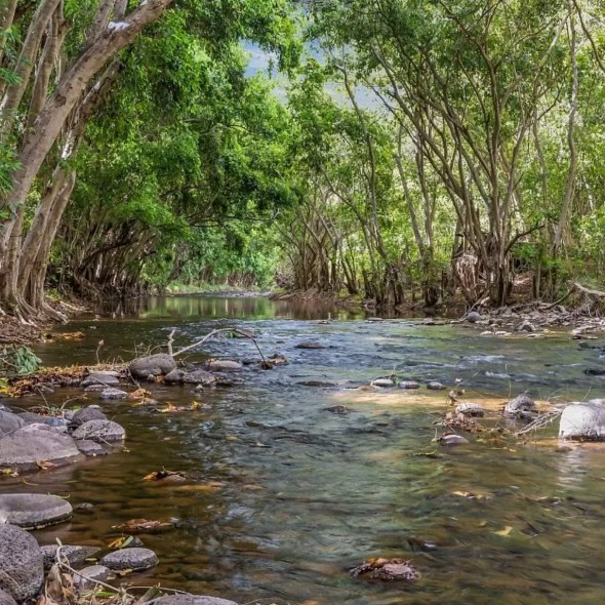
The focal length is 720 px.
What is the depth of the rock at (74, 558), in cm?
317.0
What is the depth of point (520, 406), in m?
6.762
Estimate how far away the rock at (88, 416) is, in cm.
587.5
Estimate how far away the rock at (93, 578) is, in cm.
291.8
